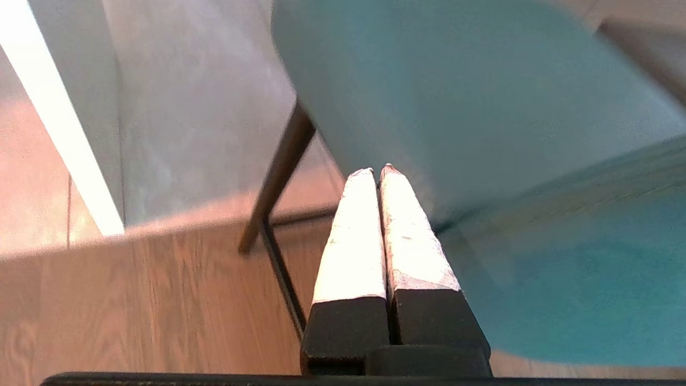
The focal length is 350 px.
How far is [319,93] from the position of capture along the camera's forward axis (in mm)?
284

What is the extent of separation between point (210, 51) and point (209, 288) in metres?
0.826

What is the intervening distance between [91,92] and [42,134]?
0.336 metres

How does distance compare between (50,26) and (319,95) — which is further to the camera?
(50,26)

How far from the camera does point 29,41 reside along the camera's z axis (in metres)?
0.383

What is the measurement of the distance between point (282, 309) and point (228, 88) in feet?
2.337

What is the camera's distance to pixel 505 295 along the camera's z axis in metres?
0.182

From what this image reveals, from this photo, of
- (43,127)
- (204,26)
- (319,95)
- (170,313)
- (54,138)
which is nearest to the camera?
(319,95)

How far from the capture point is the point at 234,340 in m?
0.688

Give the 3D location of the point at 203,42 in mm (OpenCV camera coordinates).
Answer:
(-474, -527, 1178)

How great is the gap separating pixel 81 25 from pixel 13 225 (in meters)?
0.412

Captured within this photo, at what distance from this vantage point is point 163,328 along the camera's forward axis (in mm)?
661

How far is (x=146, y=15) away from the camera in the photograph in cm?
116.8

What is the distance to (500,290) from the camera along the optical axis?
182mm

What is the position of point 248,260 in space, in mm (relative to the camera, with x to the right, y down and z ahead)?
(-215, 143, 790)

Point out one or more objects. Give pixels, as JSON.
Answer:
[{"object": "teal stool", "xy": [483, 108]}]

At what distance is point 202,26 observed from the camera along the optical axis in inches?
48.44

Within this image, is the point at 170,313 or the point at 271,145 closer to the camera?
the point at 170,313
